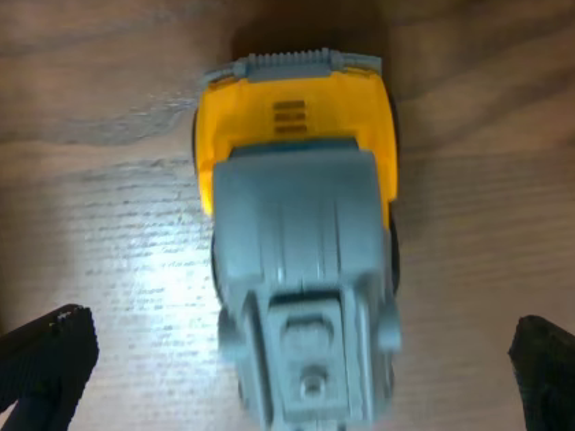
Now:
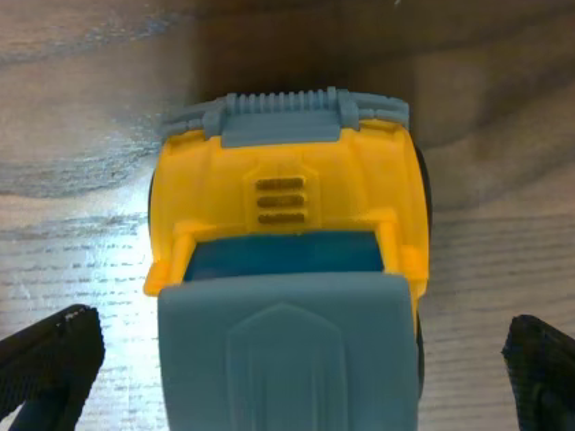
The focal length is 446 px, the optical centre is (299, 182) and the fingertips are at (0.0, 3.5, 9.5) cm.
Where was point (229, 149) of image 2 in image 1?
[254, 84]
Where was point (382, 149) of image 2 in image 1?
[360, 84]
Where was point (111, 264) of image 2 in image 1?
[153, 200]
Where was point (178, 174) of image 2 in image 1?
[218, 103]
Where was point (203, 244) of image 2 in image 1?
[237, 148]
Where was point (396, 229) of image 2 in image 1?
[369, 136]
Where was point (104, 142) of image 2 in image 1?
[151, 100]
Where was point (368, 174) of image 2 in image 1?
[350, 99]
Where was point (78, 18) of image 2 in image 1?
[134, 4]
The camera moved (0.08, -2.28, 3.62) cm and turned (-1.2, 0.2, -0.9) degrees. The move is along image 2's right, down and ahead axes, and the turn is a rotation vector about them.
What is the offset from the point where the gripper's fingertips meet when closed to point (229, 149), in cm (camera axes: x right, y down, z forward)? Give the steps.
Match in image 1: (254, 84)
Lens distortion: small
Without the rotation = (254, 84) rotated by (1.2, -0.2, 0.9) degrees = (254, 73)
Shift in y = 73 − 149 = -76 px
Pixels from centre = 73 − 182 = -109 px
Depth = (focal length × move down − pixels from centre × move ahead) ÷ shift = (446 × (-2.28) − (-109) × 3.62) ÷ (-76) = (-1016.88 − (-394.58)) ÷ (-76) = -622.3 ÷ (-76) = 8.2 cm
Right of the camera = (x − centre x) × depth ÷ focal length = (229 − 299) × 8.2 ÷ 446 = -1.3 cm
Down from the camera = (y − centre y) × depth ÷ focal length = (149 − 182) × 8.2 ÷ 446 = -0.6 cm
Offset = (right, down, depth) − fingertips = (-1.3, -0.6, 8.2) − (0.0, 3.5, 9.5) = (-1.3, -4.1, -1.3) cm
Would closing now pinch that exact spot? no
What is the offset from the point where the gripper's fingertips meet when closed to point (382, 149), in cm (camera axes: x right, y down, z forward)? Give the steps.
Match in image 1: (360, 84)
Lens distortion: small
Without the rotation = (360, 84) rotated by (1.2, -0.2, 0.9) degrees = (360, 75)
Shift in y = 75 − 149 = -74 px
Pixels from centre = 75 − 182 = -107 px
Depth = (focal length × move down − pixels from centre × move ahead) ÷ shift = (446 × (-2.28) − (-107) × 3.62) ÷ (-74) = (-1016.88 − (-387.34)) ÷ (-74) = -629.54 ÷ (-74) = 8.5 cm
Right of the camera = (x − centre x) × depth ÷ focal length = (382 − 299) × 8.5 ÷ 446 = 1.6 cm
Down from the camera = (y − centre y) × depth ÷ focal length = (149 − 182) × 8.5 ÷ 446 = -0.6 cm
Offset = (right, down, depth) − fingertips = (1.6, -0.6, 8.5) − (0.0, 3.5, 9.5) = (1.6, -4.1, -1.0) cm
Would closing now pinch that exact spot? no
